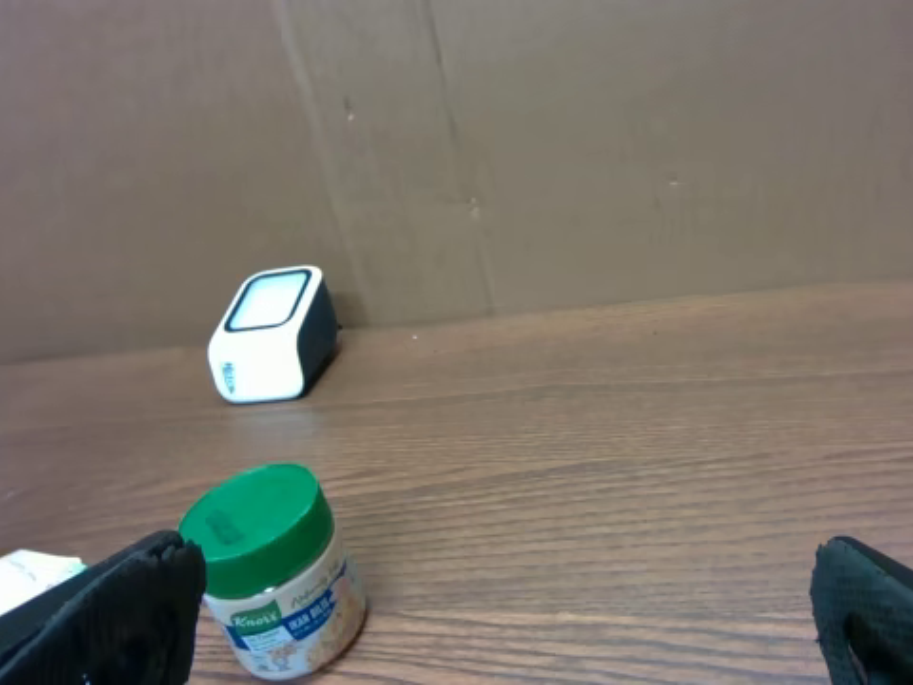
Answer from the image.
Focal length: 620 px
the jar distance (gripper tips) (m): 0.220
